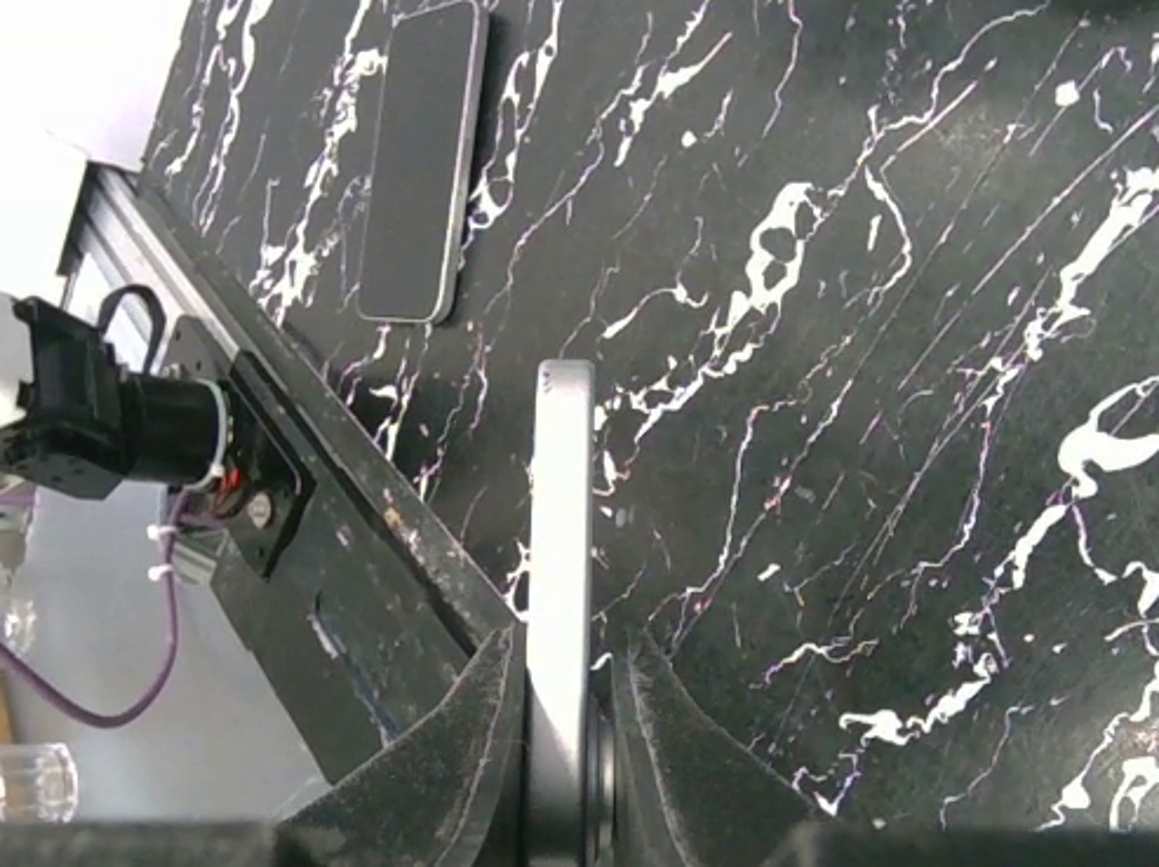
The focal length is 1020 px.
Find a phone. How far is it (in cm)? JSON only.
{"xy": [419, 170], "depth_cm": 47.8}
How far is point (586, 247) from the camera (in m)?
0.41
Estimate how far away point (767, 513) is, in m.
0.34
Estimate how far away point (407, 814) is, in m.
0.08
